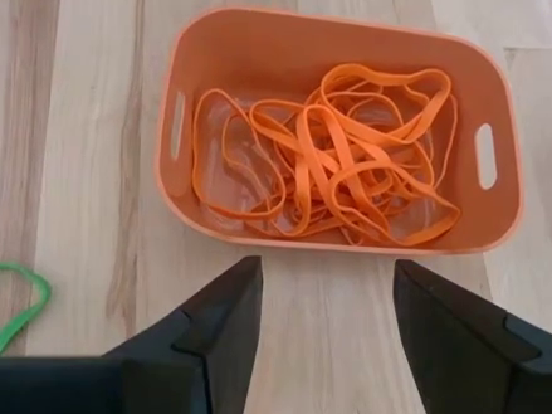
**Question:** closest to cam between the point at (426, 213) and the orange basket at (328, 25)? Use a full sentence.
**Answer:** Measured from the camera, the closer of the point at (426, 213) and the orange basket at (328, 25) is the orange basket at (328, 25).

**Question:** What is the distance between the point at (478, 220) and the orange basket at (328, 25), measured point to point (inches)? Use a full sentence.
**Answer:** The vector from the point at (478, 220) to the orange basket at (328, 25) has a length of 4.5 inches.

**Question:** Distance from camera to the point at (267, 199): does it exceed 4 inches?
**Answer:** yes

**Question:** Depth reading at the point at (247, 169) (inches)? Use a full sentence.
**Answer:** In this image, the depth of the point at (247, 169) is roughly 8.6 inches.

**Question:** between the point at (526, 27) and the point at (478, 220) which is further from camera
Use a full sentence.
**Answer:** When the point at (526, 27) and the point at (478, 220) are compared by camera distance, the farther is the point at (526, 27).

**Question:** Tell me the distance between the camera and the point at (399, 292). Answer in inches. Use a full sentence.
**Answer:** Measured from the camera, the point at (399, 292) is 4.0 inches away.

